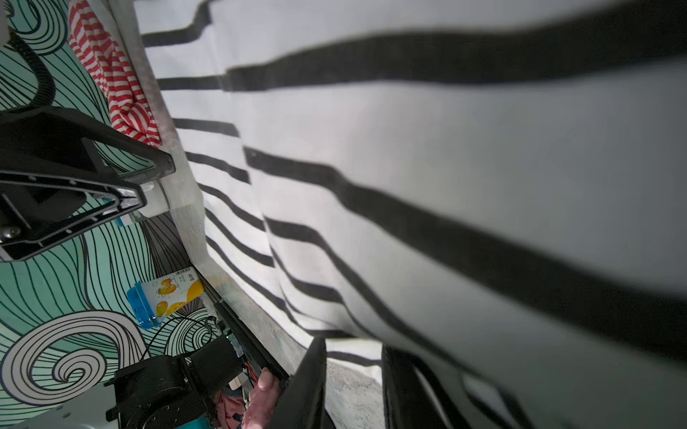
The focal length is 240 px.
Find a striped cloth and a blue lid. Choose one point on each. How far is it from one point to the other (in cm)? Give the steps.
Striped cloth: pixel (101, 55), depth ≈ 26.7 cm
Blue lid: pixel (141, 309), depth ≈ 46.0 cm
Difference across the image ≈ 35.8 cm
Depth difference = 46.0 - 26.7 = 19.3 cm
Straight-line distance = √(difference across the image² + depth difference²) = √(35.8² + 19.3²) = 40.7 cm
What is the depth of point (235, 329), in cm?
36.8
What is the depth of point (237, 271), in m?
0.175
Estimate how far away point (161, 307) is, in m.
0.476
